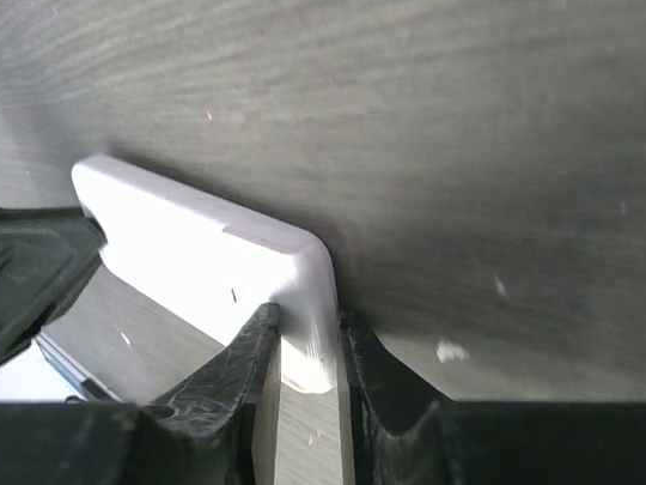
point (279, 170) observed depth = 147 millimetres
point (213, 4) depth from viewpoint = 136 millimetres
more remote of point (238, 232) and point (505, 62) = point (238, 232)
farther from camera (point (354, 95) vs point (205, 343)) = point (205, 343)
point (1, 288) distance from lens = 221 millimetres
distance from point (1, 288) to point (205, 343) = 91 millimetres
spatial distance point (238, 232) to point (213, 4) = 61 millimetres
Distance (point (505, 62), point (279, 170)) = 73 millimetres
